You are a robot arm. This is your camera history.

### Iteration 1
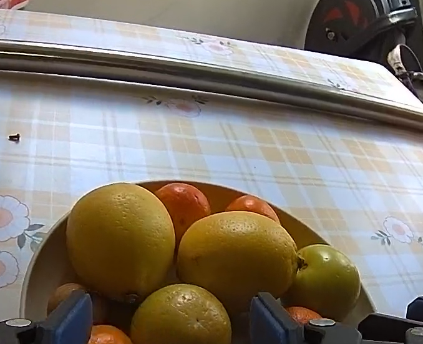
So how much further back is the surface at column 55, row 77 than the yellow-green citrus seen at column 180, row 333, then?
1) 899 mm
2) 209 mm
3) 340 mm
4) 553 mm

2) 209 mm

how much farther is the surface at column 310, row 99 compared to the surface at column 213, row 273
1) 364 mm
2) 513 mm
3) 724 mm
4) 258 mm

4) 258 mm


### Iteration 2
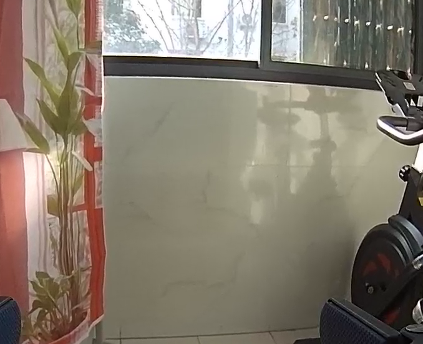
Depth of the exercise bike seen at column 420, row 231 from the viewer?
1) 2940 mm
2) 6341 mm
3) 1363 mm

3) 1363 mm

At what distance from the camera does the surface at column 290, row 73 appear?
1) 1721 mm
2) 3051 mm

1) 1721 mm

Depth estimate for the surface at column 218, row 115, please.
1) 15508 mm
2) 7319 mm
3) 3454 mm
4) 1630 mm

4) 1630 mm

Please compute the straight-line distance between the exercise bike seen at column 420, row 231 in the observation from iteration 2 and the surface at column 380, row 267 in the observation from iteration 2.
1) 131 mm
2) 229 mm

2) 229 mm

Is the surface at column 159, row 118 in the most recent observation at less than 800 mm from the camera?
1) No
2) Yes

1) No

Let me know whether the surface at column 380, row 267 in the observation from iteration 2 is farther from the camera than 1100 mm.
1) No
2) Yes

2) Yes

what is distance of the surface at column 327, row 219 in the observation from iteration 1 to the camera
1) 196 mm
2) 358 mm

2) 358 mm

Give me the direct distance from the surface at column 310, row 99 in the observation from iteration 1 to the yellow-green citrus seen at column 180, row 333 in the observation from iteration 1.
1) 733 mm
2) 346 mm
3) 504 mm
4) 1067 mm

2) 346 mm

